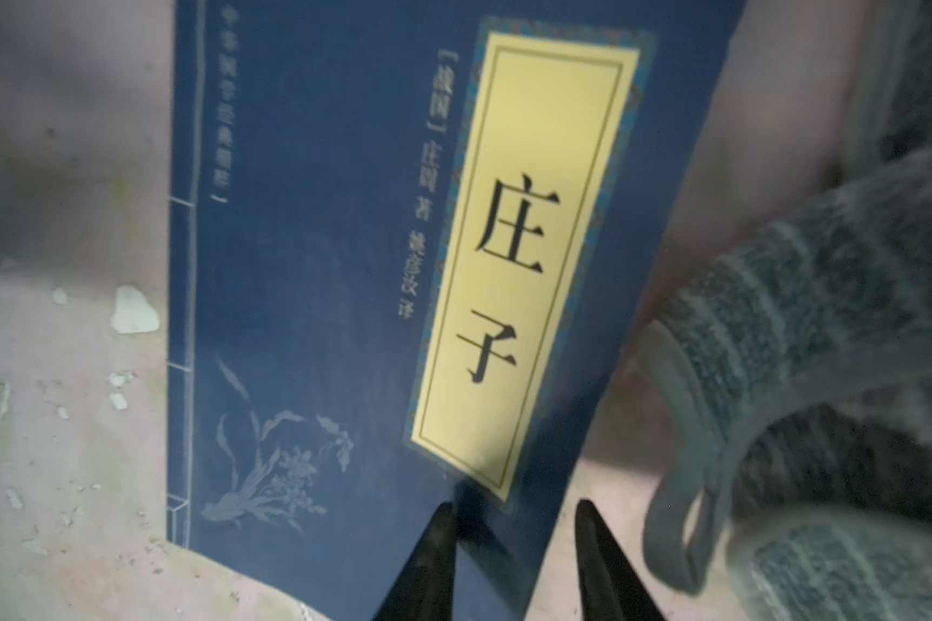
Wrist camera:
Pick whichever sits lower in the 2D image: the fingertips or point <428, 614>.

point <428, 614>

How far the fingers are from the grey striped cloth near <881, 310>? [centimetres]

9.2

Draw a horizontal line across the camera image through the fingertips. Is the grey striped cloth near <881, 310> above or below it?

above

